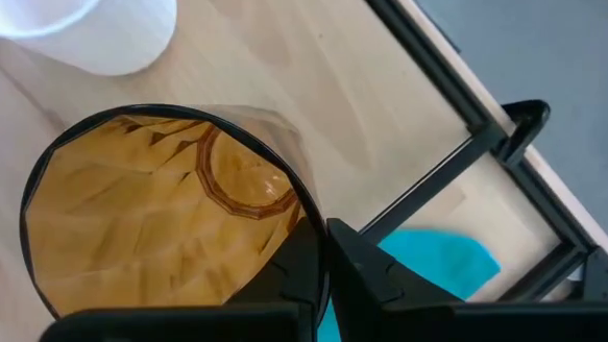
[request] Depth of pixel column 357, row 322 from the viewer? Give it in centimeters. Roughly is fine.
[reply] The camera is 8 cm from pixel column 357, row 322.
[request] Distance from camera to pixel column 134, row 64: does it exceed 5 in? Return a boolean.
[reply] True
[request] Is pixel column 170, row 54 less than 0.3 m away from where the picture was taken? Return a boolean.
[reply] True
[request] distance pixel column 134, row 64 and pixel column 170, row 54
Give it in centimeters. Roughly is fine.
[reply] approx 3 cm
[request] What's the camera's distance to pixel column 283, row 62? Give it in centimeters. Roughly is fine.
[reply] Roughly 23 cm from the viewpoint.
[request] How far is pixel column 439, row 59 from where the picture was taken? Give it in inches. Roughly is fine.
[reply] Roughly 15 in.
